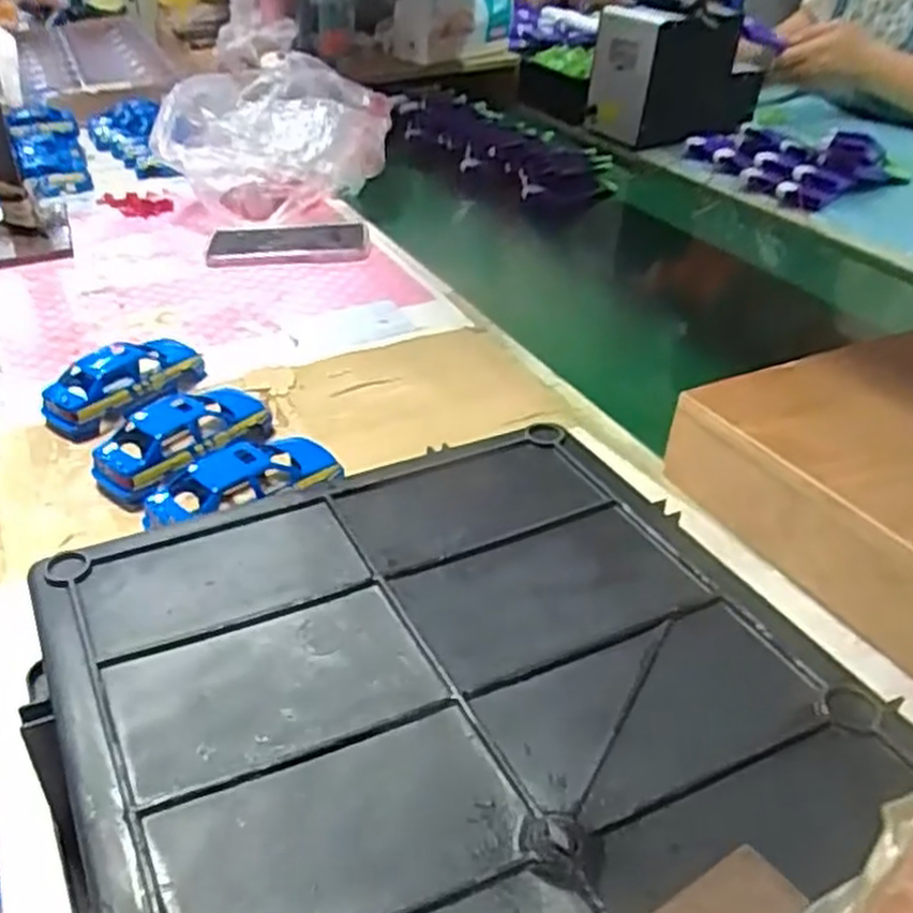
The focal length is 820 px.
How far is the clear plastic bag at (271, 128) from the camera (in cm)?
96.6
